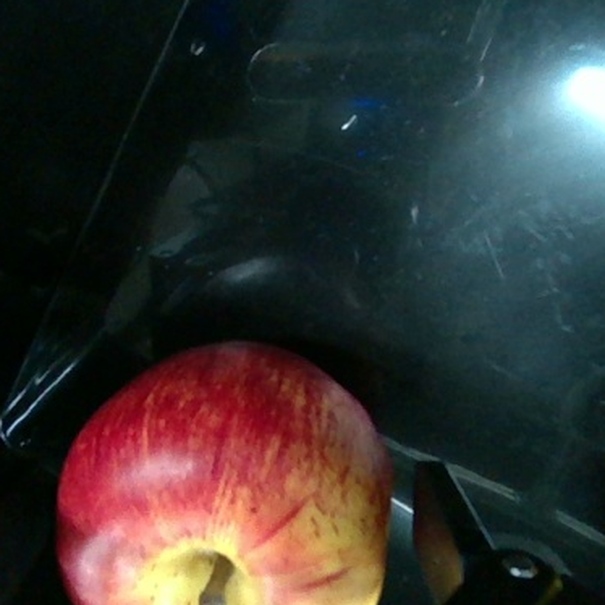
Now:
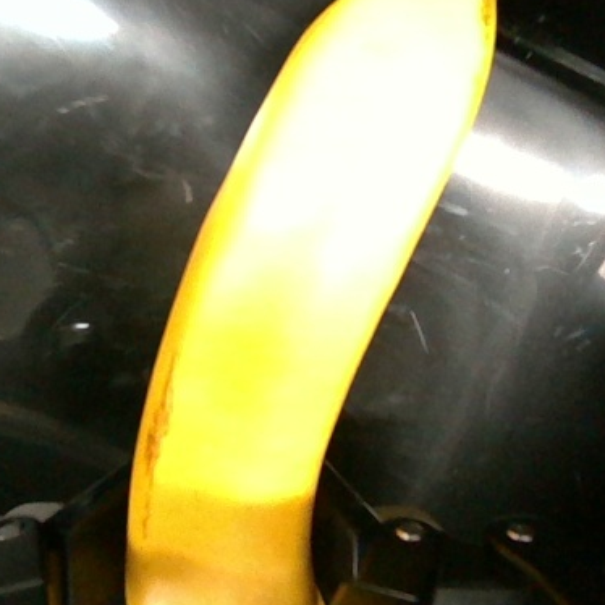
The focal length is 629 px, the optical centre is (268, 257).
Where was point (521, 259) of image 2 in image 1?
out of view
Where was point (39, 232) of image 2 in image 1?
out of view
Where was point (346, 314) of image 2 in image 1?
out of view
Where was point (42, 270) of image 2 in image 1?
[604, 342]
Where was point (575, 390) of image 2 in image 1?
out of view
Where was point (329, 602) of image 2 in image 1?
on the gripper
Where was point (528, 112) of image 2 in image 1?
out of view
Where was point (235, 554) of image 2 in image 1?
out of view
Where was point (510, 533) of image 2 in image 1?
on the gripper
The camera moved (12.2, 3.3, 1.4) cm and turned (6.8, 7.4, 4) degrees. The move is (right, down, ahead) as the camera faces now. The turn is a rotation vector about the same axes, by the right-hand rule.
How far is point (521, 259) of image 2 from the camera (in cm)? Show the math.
Same point in image 1: out of view, so can't triangulate
Depth by eye ≈ 14.9 cm
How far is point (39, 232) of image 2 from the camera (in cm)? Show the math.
Same point in image 1: out of view, so can't triangulate
Depth by eye ≈ 15.1 cm
